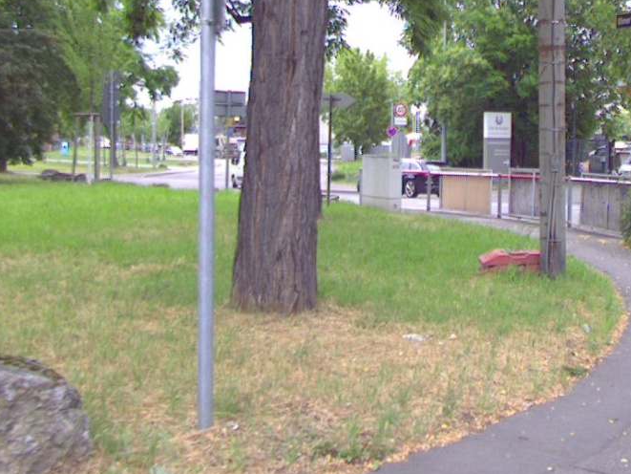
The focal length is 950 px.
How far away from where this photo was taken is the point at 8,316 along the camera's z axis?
7.27m

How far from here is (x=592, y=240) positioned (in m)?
14.2

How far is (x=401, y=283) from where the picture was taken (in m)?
9.12

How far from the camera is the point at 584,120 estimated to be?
159 ft

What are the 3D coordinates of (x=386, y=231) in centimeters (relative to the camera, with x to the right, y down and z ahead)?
(101, -8, 1338)

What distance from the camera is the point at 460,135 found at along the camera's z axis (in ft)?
150

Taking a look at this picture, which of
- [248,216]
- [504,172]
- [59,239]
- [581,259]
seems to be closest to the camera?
[248,216]

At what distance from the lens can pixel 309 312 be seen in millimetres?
7556

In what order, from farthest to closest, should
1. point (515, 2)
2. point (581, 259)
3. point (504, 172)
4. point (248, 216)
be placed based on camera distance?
point (515, 2) → point (504, 172) → point (581, 259) → point (248, 216)

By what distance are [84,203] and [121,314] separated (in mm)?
10751

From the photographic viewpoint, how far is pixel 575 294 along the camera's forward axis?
8.81 metres

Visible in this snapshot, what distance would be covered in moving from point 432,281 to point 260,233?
2.44m

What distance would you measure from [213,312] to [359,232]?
5588mm

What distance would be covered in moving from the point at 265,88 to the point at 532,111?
120 ft

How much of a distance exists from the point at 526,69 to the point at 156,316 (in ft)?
126

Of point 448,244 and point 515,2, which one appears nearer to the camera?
point 448,244

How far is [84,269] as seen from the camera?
31.9 feet

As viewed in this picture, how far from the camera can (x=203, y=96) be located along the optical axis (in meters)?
4.64

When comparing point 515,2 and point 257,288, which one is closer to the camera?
point 257,288

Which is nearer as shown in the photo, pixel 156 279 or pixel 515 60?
pixel 156 279

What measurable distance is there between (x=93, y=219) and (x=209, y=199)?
10.9 metres

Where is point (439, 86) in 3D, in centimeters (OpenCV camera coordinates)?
(548, -638, 4118)

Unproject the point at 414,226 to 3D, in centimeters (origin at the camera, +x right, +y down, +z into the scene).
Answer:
(152, -16, 1432)
